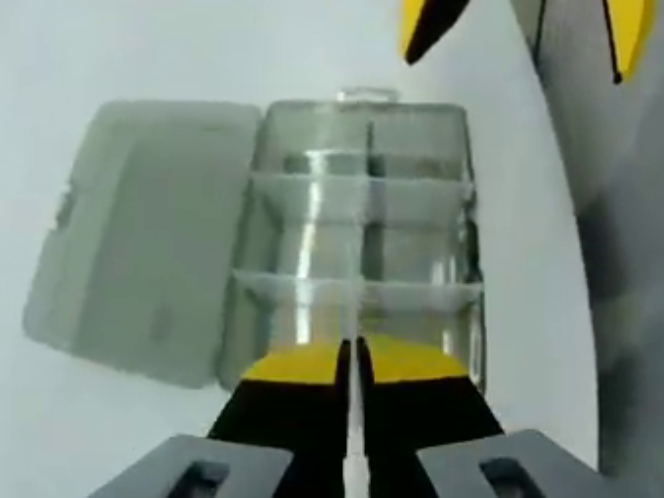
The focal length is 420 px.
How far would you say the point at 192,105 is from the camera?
24.2 centimetres

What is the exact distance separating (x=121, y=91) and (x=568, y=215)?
0.359 metres

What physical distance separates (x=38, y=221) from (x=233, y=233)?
180 millimetres

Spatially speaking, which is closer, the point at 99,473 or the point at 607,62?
the point at 99,473

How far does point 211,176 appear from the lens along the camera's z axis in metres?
0.233

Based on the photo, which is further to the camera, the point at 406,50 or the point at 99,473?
the point at 99,473

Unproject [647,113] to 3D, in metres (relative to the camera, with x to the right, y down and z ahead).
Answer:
(0.210, -0.077, 0.209)

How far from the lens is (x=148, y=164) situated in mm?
238

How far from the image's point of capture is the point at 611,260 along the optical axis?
243mm

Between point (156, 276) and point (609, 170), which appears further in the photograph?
point (609, 170)

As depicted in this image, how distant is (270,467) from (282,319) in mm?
168

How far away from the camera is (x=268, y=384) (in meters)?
0.090

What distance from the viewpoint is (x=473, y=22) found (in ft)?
1.017

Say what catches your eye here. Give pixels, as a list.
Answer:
- thin clear divider (418, 296)

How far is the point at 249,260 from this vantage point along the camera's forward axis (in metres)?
0.214

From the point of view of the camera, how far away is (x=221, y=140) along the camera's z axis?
0.789 feet

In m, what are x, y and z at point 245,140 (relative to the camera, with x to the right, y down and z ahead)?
(-0.052, -0.063, 0.239)

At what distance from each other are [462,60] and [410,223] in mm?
154
